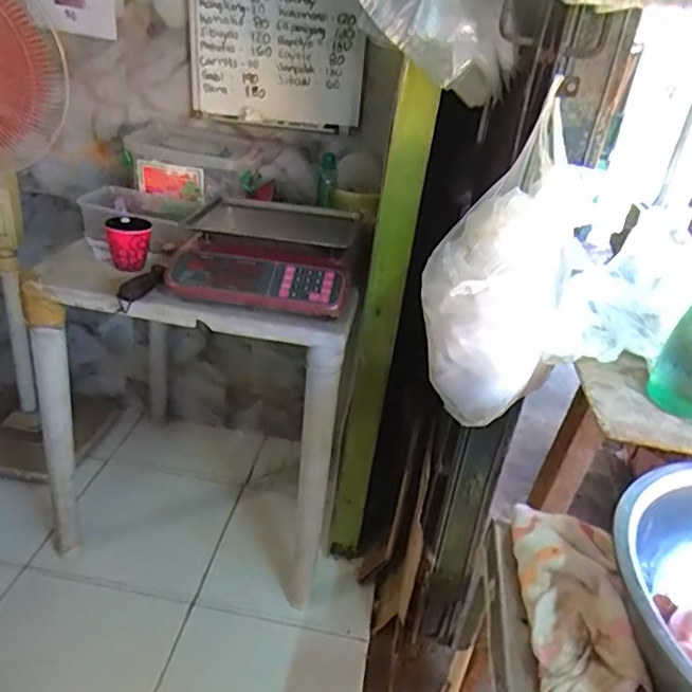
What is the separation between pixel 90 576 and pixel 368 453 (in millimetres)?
668

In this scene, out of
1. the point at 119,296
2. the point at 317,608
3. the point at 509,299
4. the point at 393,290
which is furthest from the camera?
the point at 317,608

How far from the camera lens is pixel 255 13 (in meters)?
1.339

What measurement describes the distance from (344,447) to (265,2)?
97.6 centimetres

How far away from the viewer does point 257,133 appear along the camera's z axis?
1.478 metres

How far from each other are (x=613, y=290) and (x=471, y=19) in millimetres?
410

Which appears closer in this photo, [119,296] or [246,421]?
[119,296]

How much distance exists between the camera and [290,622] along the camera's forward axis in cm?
128.5

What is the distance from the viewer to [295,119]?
148.2 cm

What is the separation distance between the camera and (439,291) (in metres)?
0.843

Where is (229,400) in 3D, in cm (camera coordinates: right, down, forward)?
(-34.0, 15.9, 179.2)

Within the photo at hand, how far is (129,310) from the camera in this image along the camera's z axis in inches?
39.83

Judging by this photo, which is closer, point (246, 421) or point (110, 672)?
point (110, 672)

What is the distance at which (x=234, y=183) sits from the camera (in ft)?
4.470

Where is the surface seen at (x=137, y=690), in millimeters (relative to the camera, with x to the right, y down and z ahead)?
(-415, 684, 1224)

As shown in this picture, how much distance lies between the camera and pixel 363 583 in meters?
1.400

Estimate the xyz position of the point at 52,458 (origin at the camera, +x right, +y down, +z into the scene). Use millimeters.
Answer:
(-606, 232, 1270)

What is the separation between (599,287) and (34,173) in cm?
142.4

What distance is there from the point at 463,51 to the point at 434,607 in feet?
3.457

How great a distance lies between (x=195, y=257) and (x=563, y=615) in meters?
0.789

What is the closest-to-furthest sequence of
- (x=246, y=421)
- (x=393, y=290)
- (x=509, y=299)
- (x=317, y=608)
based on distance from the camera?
1. (x=509, y=299)
2. (x=393, y=290)
3. (x=317, y=608)
4. (x=246, y=421)

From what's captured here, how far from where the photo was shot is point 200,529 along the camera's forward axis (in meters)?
1.446

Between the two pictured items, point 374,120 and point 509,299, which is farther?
point 374,120
